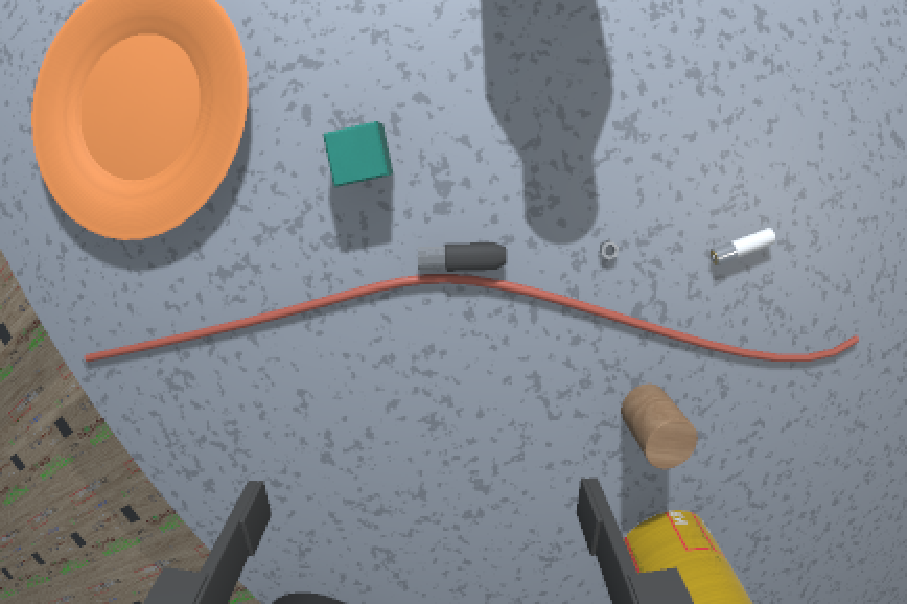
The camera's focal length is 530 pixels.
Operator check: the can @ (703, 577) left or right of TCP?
right
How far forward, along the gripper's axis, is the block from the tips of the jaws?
approximately 0.119 m
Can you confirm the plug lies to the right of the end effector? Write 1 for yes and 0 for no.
1
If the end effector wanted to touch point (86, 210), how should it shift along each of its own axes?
0.215 m to the left; 0.091 m up; 0.136 m forward
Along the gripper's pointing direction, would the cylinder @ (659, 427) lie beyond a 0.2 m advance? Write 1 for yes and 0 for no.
0
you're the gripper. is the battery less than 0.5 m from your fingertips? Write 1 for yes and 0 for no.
1
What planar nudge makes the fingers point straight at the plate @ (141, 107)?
0.174 m to the left; 0.151 m up
